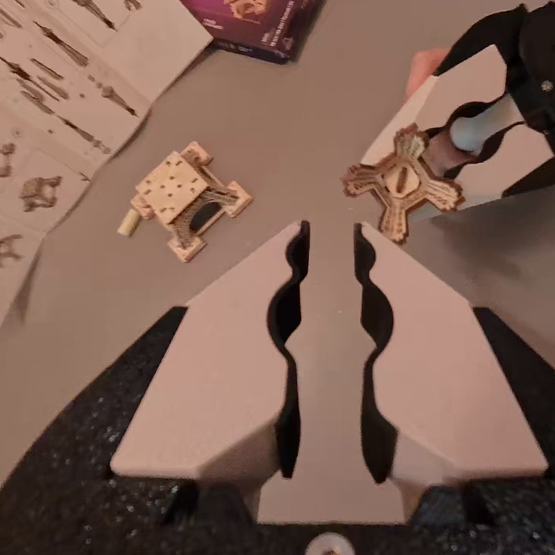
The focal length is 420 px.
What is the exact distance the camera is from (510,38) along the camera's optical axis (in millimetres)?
205

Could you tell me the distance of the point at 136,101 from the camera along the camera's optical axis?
1.394 ft

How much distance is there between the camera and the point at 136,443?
0.234 ft

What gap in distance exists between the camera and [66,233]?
0.437 metres

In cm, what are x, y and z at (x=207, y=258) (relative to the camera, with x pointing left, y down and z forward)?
(5.8, -1.8, 39.4)

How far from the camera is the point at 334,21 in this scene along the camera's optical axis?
0.400 meters

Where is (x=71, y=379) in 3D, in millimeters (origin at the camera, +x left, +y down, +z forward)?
(178, 90, 409)

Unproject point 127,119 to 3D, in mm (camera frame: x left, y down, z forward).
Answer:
(137, -152, 425)

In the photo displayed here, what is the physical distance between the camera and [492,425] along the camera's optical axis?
0.218 ft

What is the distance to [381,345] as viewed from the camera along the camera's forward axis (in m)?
0.103

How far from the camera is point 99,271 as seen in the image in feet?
1.380

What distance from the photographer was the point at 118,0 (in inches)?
15.13
